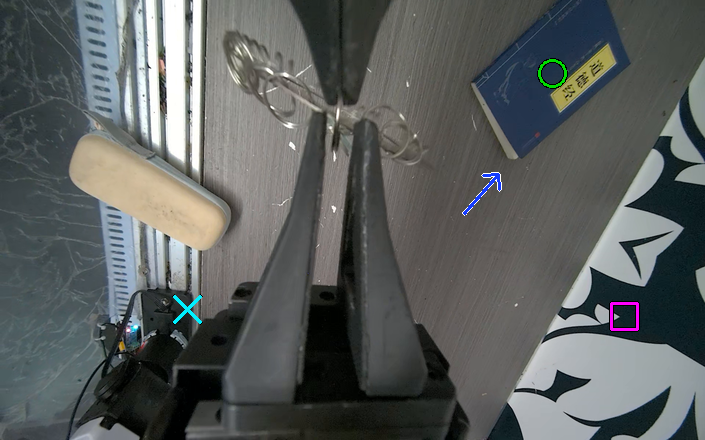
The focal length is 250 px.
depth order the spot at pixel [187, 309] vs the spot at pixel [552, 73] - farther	The spot at pixel [187, 309]
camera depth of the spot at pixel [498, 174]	399 millimetres
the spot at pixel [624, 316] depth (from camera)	450 millimetres
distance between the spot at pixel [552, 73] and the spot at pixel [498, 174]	138 millimetres
